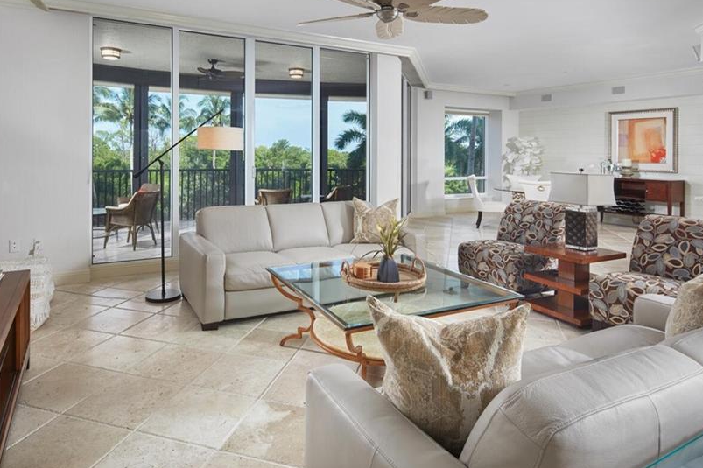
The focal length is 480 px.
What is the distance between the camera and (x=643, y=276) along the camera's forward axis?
11.0ft

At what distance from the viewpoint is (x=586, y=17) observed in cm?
526

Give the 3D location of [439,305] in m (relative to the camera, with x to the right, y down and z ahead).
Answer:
(0.46, 0.37, 2.57)

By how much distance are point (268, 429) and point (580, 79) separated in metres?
9.16

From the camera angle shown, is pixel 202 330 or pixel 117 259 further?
pixel 117 259

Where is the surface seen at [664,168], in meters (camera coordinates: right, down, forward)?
(5.68, -1.21, 9.04)

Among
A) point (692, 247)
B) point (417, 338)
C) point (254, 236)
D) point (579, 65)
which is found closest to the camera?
point (417, 338)

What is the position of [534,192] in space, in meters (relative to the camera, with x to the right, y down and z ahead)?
(3.06, -0.70, 8.25)

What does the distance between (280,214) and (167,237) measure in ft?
5.52

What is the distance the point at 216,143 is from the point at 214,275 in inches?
51.7

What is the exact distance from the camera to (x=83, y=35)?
454 centimetres

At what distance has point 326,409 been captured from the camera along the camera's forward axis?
1.31 meters

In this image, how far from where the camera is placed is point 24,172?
171 inches

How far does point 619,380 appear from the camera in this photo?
94cm

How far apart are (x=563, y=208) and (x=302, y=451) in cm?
312

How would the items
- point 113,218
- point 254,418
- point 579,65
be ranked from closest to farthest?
point 254,418
point 113,218
point 579,65

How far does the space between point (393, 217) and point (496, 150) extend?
7.63m

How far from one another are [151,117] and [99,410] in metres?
3.52

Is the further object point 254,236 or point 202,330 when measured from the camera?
point 254,236

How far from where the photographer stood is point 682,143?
28.7 feet

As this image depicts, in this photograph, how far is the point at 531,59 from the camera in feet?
24.1

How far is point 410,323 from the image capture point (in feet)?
3.77

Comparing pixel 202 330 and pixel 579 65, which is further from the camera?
pixel 579 65
